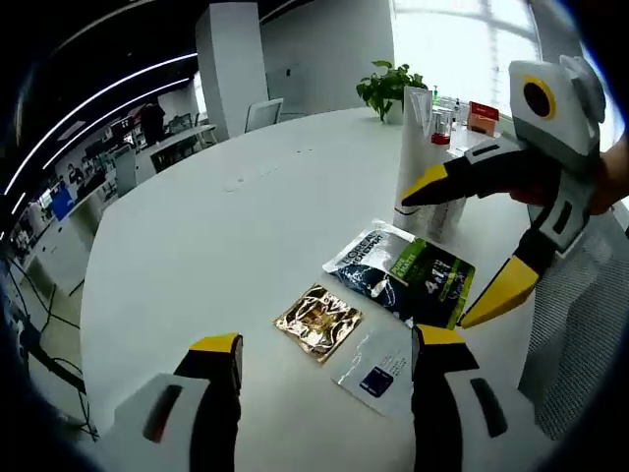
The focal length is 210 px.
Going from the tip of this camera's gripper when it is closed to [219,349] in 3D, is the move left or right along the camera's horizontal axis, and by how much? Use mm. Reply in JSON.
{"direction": "left", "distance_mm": 45}

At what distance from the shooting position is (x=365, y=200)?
0.344 meters

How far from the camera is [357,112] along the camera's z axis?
1171 mm

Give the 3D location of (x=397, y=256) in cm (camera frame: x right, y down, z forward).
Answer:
(9.5, 2.5, 23.8)

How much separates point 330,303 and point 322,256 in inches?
2.68

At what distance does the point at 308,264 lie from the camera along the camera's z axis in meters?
0.250

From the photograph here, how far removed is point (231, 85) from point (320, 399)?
9.836 ft

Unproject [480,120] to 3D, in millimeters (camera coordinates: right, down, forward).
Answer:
(1022, -729, 864)

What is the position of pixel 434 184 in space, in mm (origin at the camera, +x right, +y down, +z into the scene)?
(95, -42, 149)

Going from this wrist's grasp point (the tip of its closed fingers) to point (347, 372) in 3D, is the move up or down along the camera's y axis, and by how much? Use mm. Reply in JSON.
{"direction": "down", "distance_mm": 67}

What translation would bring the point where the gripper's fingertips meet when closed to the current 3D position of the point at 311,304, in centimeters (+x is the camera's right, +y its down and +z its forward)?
(-0.6, 2.1, 8.3)

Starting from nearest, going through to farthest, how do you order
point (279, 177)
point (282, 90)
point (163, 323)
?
point (163, 323) < point (279, 177) < point (282, 90)

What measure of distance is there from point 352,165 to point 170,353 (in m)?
0.488

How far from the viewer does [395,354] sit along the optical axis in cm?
15.6

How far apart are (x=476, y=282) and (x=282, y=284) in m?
0.236

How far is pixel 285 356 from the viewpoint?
166 mm

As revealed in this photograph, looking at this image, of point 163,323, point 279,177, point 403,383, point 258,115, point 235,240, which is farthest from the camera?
point 258,115

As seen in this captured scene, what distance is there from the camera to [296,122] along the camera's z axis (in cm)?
100.7

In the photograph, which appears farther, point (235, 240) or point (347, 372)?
point (235, 240)

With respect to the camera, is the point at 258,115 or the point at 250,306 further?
the point at 258,115

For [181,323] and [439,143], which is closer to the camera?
[181,323]

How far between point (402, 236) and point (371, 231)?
44 millimetres

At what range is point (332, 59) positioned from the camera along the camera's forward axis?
2.064 metres

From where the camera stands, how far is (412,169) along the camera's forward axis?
0.704 feet

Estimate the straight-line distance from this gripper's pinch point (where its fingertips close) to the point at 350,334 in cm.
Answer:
7.5

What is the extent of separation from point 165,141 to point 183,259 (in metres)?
2.870

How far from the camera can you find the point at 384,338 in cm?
17.0
